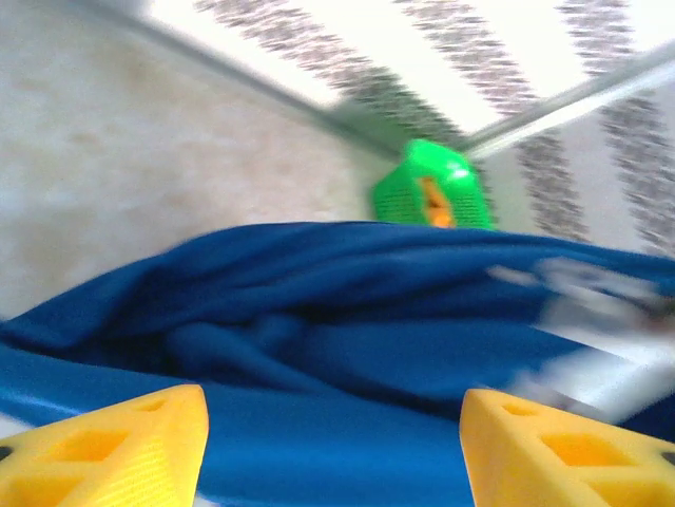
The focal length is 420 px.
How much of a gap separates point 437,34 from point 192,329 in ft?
1.532

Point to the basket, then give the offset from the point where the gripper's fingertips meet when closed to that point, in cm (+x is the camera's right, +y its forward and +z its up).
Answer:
(406, 190), offset (10.3, 47.5, 12.5)

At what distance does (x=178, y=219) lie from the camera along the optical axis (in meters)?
0.375

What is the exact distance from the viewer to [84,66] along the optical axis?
0.345 metres

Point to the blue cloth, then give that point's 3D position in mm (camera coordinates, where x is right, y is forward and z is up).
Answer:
[348, 349], at (8, 190, -42)

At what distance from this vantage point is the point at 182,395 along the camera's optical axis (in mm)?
84

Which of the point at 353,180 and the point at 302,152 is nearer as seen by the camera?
the point at 302,152

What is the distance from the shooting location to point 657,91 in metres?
0.622

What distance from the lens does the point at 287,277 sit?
227 millimetres

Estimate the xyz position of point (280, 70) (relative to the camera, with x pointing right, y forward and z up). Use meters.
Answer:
(-0.064, 0.520, 0.235)

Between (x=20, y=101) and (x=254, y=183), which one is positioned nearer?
(x=20, y=101)

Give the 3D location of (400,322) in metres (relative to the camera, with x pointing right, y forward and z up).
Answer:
(0.032, 0.192, -0.030)

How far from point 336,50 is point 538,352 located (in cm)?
45.8

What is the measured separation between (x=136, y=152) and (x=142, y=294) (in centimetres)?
16.3

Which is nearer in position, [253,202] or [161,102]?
[161,102]

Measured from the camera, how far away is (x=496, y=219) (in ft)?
2.535

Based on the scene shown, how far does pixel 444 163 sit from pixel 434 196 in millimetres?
169

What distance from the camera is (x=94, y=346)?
0.247 m

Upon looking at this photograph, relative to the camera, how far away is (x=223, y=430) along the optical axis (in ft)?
0.547
